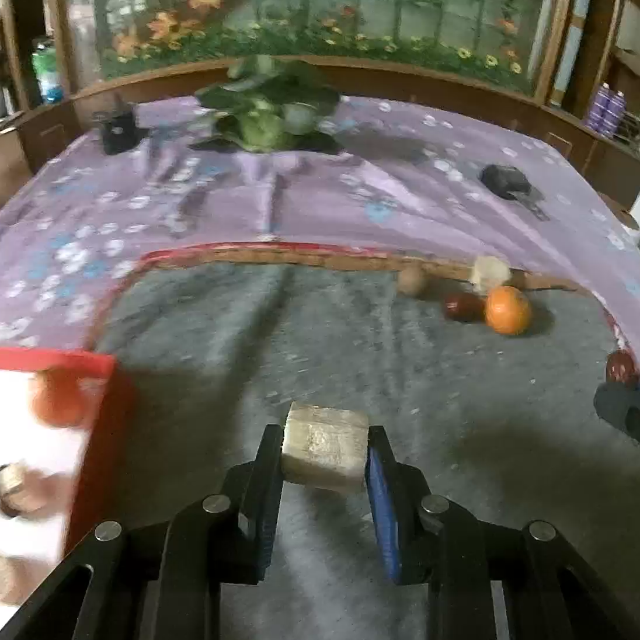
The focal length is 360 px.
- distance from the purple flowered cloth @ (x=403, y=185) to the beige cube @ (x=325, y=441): 292mm
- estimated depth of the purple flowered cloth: 316mm
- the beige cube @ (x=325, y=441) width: 25mm
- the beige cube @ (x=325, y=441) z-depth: 106mm
